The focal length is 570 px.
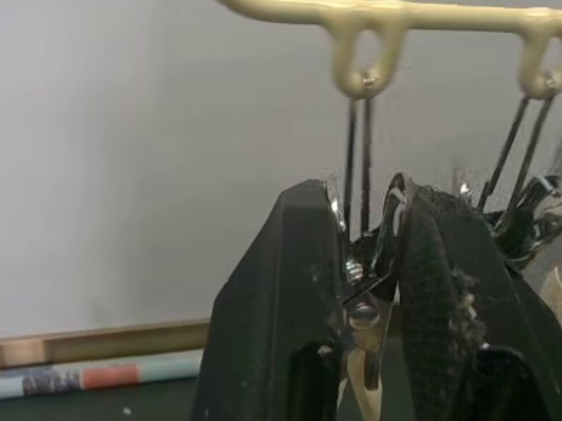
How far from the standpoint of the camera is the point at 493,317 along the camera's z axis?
66 millimetres

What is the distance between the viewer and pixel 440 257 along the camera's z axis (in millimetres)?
76

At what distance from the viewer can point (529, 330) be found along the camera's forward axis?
6.5 centimetres

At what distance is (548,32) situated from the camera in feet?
0.304

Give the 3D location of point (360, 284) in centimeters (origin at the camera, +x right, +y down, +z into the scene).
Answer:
(1.4, 1.3, 10.0)

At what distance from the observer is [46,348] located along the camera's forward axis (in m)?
0.997

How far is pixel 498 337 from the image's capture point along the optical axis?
0.064 meters

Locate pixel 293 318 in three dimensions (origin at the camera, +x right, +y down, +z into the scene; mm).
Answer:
(2, 12, 66)

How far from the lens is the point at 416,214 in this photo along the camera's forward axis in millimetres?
89

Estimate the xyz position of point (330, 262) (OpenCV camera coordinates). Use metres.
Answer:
(0.006, 0.007, 0.073)

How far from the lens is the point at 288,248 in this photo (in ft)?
0.249

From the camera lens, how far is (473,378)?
0.064 m
